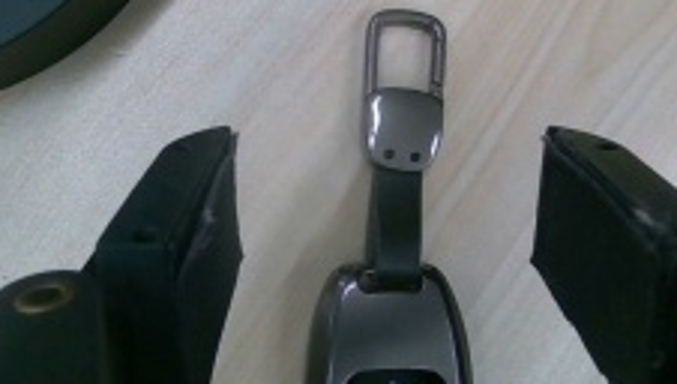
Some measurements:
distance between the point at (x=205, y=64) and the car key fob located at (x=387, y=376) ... 3.6 in
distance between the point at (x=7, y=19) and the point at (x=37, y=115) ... 1.0 in
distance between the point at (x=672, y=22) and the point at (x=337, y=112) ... 4.0 in
